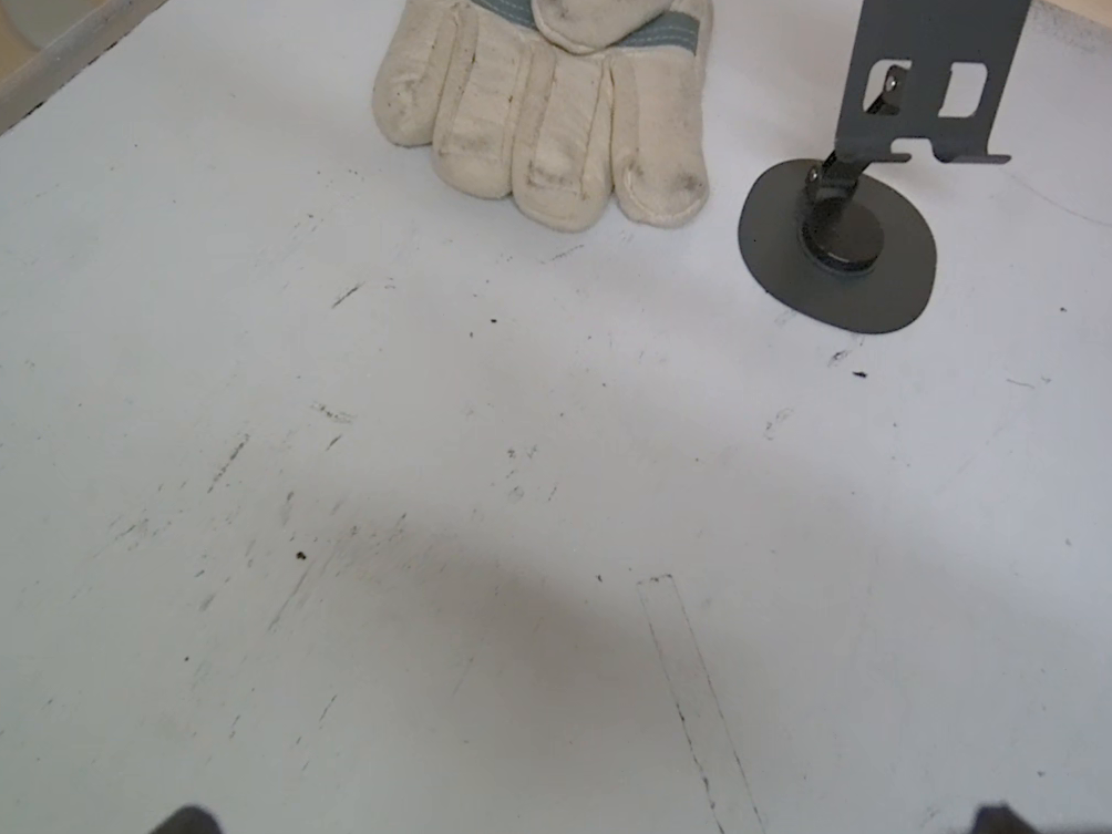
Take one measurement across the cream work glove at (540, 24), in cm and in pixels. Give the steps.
Real size ≈ 13.1 cm
Endpoints: (403, 12), (704, 40)
Size in the image = √((704 - 403)² + (40 - 12)²) = 302 px
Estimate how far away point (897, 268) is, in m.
0.302
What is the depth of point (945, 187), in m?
0.329
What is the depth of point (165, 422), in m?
0.235
